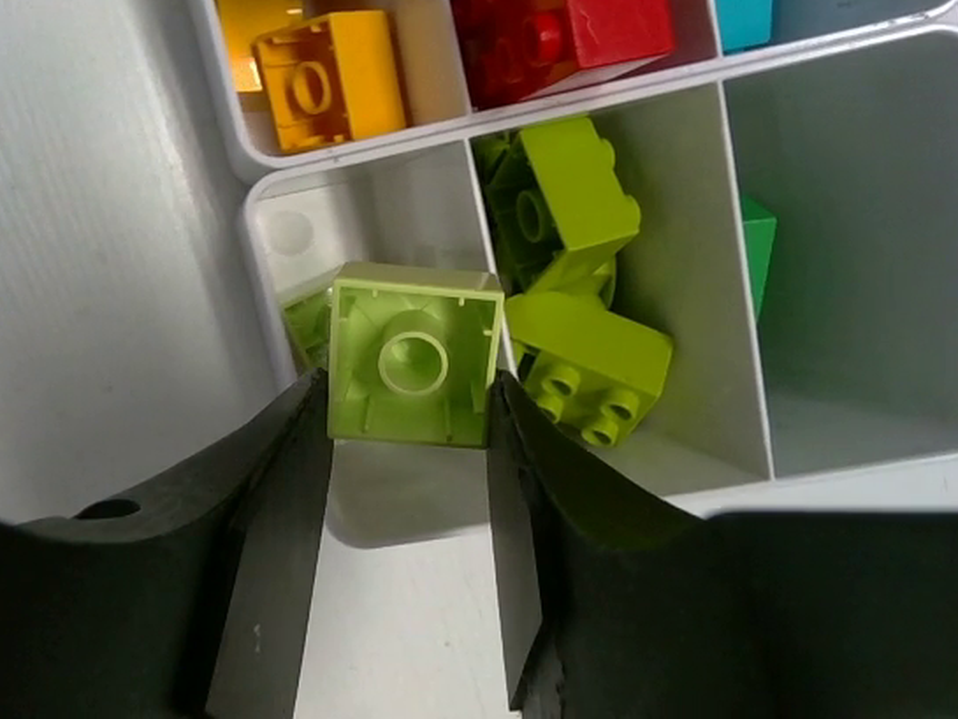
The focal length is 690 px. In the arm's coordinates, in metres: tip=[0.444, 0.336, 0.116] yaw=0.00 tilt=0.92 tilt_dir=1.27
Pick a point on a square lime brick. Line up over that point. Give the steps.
Square lime brick: at (413, 331)
Where the gripper would land: (410, 383)
Error right in the picture: about -0.005 m
Error up in the picture: about 0.012 m
Picture right, in the arm's axes = (cos(yaw), sin(yaw)) = (cos(0.00), sin(0.00)) = (1.000, 0.000)
Picture up, in the arm's axes = (-sin(yaw), cos(yaw)) = (0.000, 1.000)
Move = error right * picture right + error up * picture up = -0.005 * (1.000, 0.000) + 0.012 * (0.000, 1.000) = (-0.005, 0.012) m
New position = tip + move = (0.444, 0.336) + (-0.005, 0.012) = (0.439, 0.348) m
Length of the move = sqrt((-0.005)^2 + 0.012^2) = 0.013 m
Lined up already (within 0.02 m)? 0.013 < 0.02, so yes
